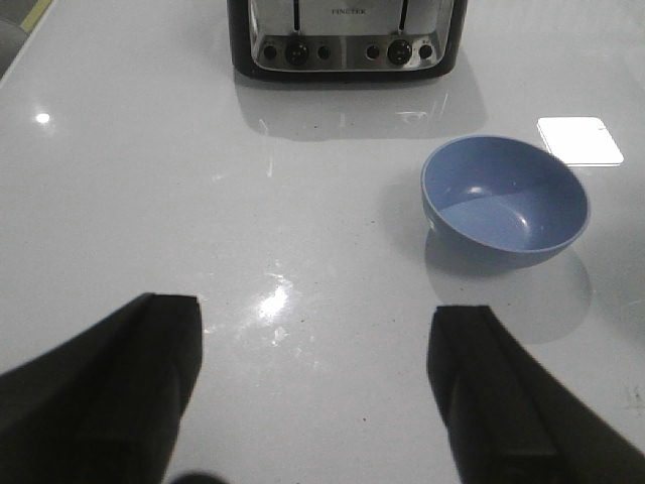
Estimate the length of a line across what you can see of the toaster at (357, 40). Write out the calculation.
Real span ≈ 25.9 cm
Endpoints: (230, 40), (459, 40)
Span in pixels = 459 − 230 = 229 px
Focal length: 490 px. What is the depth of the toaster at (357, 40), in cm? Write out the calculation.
Distance from the camera = focal length × real span ÷ span in pixels = 490 × 25.9 ÷ 229 = 55.4 cm
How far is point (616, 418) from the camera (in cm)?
34.3
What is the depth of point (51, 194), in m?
0.47
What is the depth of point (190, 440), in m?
0.33
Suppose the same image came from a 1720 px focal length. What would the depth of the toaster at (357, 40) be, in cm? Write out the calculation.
Distance from the camera = focal length × real span ÷ span in pixels = 1720 × 25.9 ÷ 229 = 194.5 cm
